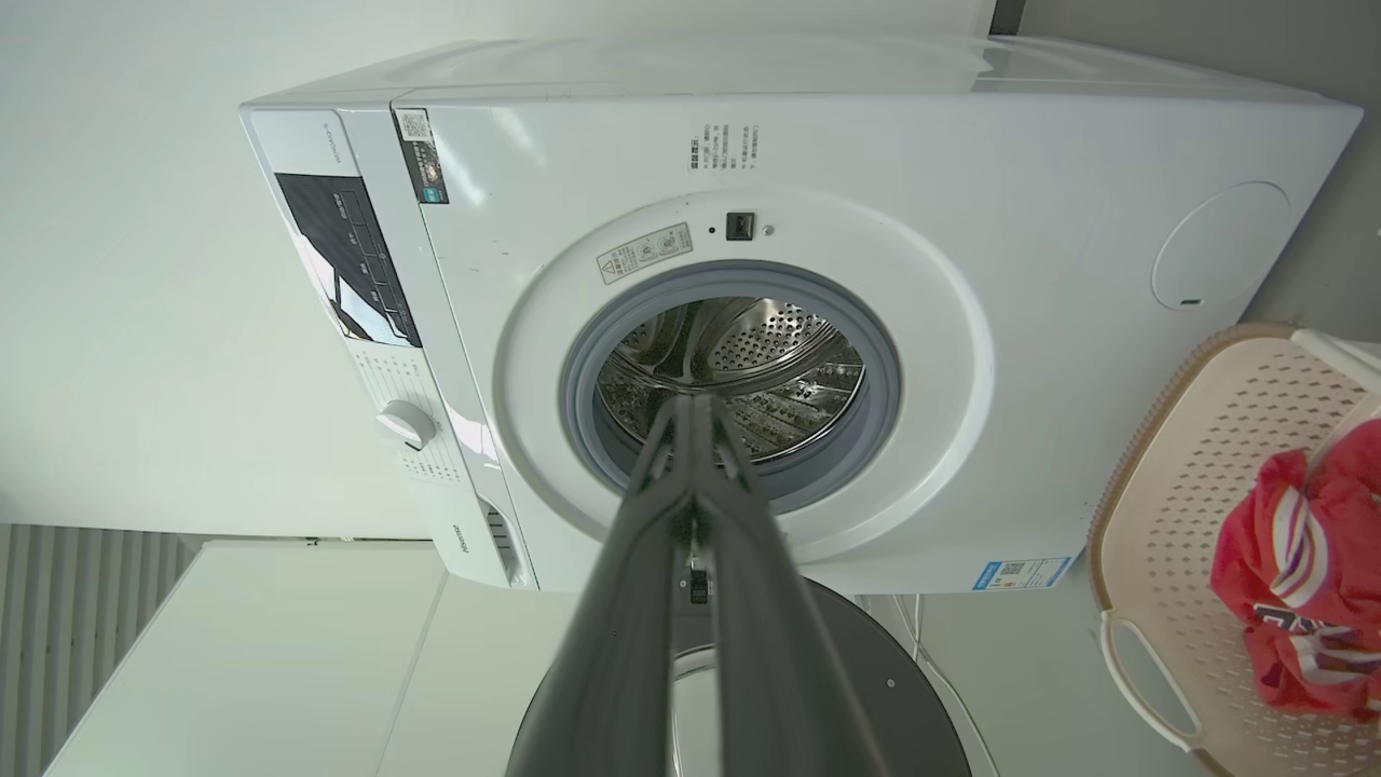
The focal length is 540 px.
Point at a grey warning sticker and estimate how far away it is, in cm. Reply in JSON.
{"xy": [664, 244], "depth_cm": 44.2}
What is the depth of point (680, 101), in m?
0.358
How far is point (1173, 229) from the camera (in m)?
0.411
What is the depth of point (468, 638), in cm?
143.4
